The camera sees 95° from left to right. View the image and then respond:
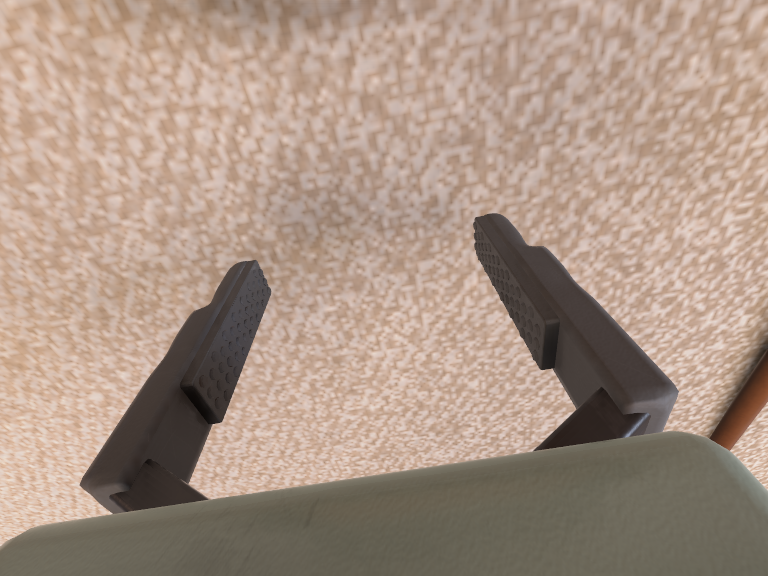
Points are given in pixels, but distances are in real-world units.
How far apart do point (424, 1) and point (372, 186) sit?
66 millimetres

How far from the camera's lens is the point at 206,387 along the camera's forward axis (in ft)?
0.287

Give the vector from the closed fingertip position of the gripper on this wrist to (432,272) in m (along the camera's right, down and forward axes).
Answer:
(0.031, 0.004, 0.047)

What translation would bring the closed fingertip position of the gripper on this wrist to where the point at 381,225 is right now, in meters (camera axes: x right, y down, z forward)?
(0.005, -0.017, 0.031)

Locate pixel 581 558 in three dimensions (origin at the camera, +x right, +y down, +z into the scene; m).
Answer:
(0.017, 0.024, 0.031)

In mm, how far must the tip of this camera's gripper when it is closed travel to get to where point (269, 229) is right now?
58

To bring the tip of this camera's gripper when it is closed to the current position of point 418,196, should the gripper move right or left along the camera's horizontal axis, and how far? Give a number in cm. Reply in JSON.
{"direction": "right", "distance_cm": 2.2}

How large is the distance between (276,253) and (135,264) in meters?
0.069

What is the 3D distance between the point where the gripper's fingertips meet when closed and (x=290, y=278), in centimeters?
6.2

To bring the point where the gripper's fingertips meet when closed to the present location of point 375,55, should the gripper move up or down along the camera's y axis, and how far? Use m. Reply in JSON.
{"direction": "up", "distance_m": 0.073}

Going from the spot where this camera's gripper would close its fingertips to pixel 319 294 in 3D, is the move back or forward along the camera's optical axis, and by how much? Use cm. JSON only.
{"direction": "forward", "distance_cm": 5.2}

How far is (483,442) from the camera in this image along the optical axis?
267 mm

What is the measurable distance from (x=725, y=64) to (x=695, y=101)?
0.045ft

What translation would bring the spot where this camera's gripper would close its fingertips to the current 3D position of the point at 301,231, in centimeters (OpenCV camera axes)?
(-3.2, -1.4, 3.1)

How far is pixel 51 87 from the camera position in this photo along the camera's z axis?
13.0cm

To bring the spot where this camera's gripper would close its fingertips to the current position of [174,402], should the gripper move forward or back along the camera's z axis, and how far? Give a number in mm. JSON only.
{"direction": "back", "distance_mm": 54}

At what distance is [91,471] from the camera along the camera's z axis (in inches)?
2.62

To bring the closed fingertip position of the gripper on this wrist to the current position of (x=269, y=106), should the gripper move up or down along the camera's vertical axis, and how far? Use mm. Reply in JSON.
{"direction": "up", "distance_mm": 58}

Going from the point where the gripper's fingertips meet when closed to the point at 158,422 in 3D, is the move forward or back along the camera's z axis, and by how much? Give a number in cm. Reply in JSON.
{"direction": "back", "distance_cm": 6.0}

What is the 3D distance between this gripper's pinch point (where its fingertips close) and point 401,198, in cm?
4.0
